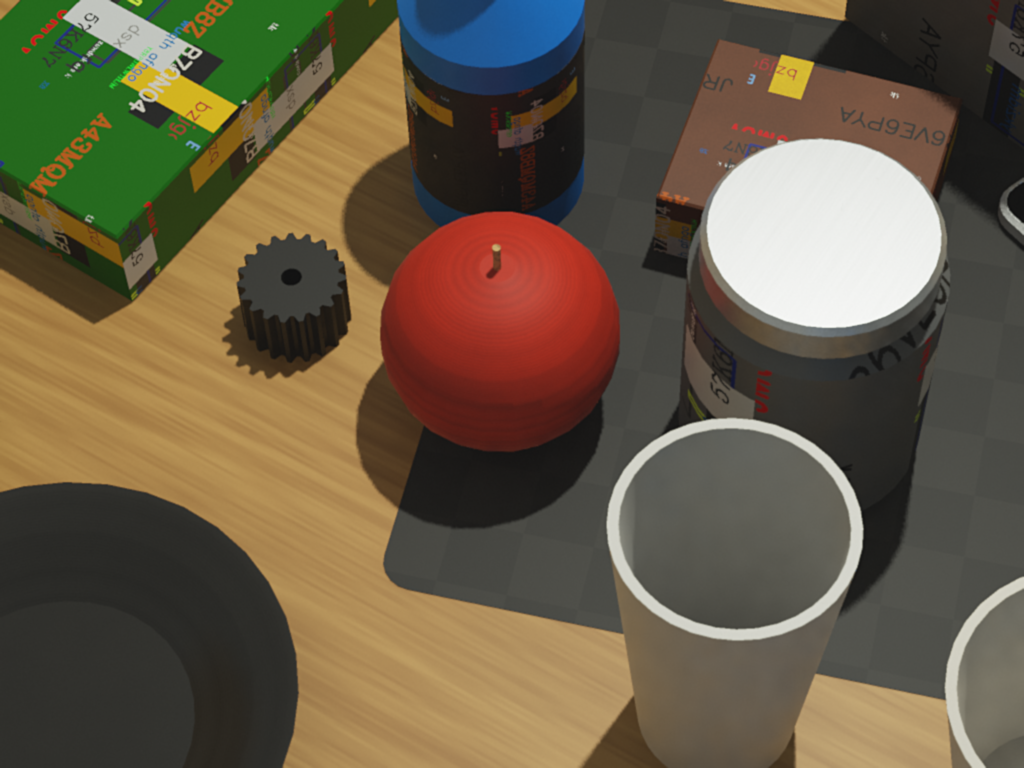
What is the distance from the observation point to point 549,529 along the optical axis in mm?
817

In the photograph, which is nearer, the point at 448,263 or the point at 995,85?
the point at 448,263

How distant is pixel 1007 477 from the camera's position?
823 mm

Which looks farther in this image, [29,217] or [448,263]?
[29,217]

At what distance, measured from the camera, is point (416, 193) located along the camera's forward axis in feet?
2.911

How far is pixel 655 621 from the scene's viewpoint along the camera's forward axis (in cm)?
67.8

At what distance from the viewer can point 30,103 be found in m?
0.869

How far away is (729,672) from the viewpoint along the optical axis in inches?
27.13

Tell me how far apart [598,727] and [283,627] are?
0.325 feet

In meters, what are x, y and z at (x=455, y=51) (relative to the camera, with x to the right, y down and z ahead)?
(-0.017, -0.103, 0.800)

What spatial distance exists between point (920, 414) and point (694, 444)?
0.115 metres

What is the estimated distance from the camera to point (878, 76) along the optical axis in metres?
0.914

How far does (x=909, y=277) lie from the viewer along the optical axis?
736mm

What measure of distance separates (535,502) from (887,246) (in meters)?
0.150

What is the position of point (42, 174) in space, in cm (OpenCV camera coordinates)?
(-15.4, -6.9, 85.2)

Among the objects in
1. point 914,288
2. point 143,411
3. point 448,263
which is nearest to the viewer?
point 914,288

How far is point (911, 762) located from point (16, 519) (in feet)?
0.928
